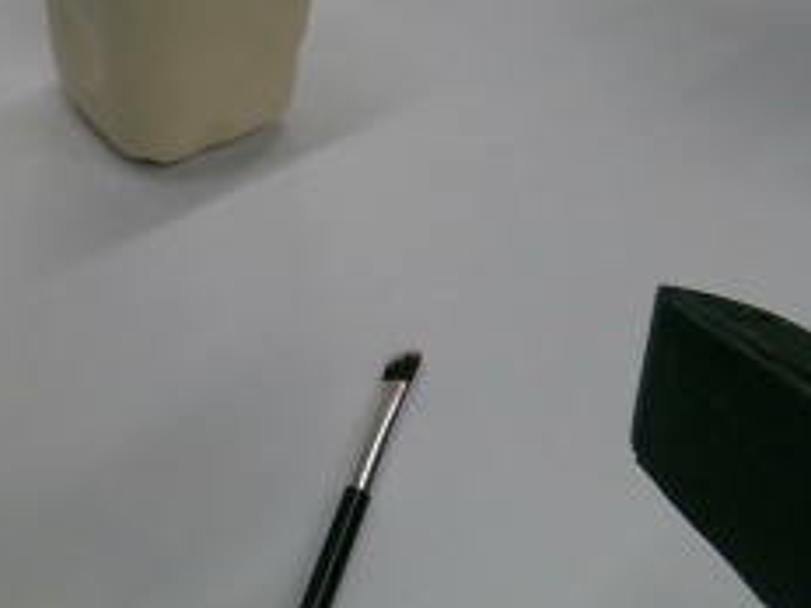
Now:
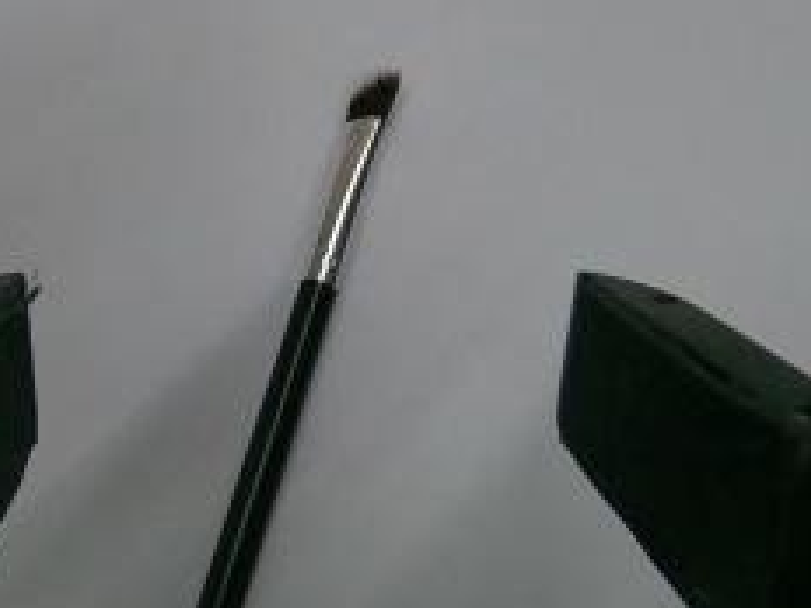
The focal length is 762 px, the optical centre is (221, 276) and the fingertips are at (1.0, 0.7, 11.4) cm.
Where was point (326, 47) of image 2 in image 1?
[371, 328]
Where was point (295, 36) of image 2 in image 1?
[350, 318]
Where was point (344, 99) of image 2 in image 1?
[381, 365]
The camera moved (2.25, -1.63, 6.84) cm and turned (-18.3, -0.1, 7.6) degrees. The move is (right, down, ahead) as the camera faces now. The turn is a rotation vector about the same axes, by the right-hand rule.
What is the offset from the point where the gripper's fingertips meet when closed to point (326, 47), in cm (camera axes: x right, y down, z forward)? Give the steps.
In image 1: (371, 328)
Lens distortion: small
Without the rotation = (371, 328) rotated by (18.3, 0.1, -7.6) degrees = (367, 60)
Disparity in x = 367 - 326 = 41 px
Pixels from centre = 367 - 221 = 146 px
Depth = (focal length × move right - pixels from centre × move ahead) / disparity = (762 × 2.25 - 146 × 6.84) / 41 = (1714.5 - 998.64) / 41 = 715.86 / 41 = 17.5 cm
Right of the camera = (x - centre x) × depth / focal length = (326 - 221) × 17.5 / 762 = 2.4 cm
Down from the camera = (y - centre y) × depth / focal length = (47 - 276) × 17.5 / 762 = -5.3 cm
Offset = (right, down, depth) - fingertips = (2.4, -5.3, 17.5) - (1.0, 0.7, 11.4) = (1.4, -6.0, 6.1) cm
Between the fingers? no
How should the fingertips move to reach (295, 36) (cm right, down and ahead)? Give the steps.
In image 1: (350, 318)
Lens distortion: small
Without the rotation = (350, 318) rotated by (18.3, 0.1, -7.6) degrees = (344, 52)
Disparity in x = 344 - 295 = 49 px
Pixels from centre = 344 - 221 = 123 px
Depth = (focal length × move right - pixels from centre × move ahead) / disparity = (762 × 2.25 - 123 × 6.84) / 49 = (1714.5 - 841.32) / 49 = 873.18 / 49 = 17.8 cm
Right of the camera = (x - centre x) × depth / focal length = (295 - 221) × 17.8 / 762 = 1.7 cm
Down from the camera = (y - centre y) × depth / focal length = (36 - 276) × 17.8 / 762 = -5.6 cm
Offset = (right, down, depth) - fingertips = (1.7, -5.6, 17.8) - (1.0, 0.7, 11.4) = (0.7, -6.3, 6.4) cm
Between the fingers? no
